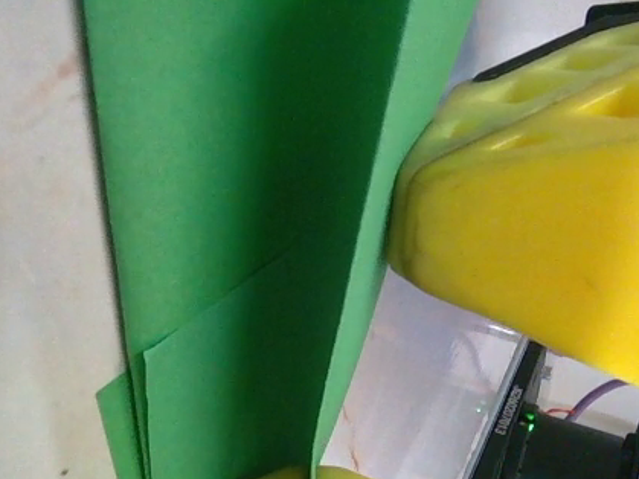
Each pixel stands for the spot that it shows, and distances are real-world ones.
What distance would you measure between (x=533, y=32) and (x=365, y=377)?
142 millimetres

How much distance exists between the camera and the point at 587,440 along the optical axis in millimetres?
345

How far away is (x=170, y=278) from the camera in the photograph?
0.061 metres

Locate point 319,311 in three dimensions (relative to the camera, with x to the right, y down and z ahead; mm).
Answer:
(0, 9, 75)

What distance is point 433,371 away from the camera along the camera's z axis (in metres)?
0.184

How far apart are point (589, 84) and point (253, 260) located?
53mm

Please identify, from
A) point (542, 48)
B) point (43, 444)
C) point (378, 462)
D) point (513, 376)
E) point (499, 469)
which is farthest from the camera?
point (513, 376)

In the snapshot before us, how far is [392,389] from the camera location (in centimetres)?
14.9

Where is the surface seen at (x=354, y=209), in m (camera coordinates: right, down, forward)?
(0.004, -0.003, 0.069)

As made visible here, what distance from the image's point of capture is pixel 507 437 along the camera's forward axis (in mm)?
348

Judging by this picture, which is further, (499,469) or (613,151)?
(499,469)

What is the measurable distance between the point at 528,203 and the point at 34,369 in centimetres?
5.3

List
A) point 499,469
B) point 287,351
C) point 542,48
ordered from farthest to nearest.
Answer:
point 499,469, point 542,48, point 287,351

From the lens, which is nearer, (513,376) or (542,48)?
(542,48)

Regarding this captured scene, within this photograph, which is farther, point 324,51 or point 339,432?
point 339,432

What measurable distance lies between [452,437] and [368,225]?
0.187 meters

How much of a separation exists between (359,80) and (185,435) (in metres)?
0.045

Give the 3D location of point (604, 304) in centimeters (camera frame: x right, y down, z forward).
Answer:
(3.2, 0.7, 6.7)

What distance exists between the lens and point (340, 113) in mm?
64

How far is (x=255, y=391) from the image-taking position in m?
0.077

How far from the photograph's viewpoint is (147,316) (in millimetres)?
60

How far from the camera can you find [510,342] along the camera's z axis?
1.050 ft

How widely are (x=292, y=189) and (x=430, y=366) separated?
4.89 inches
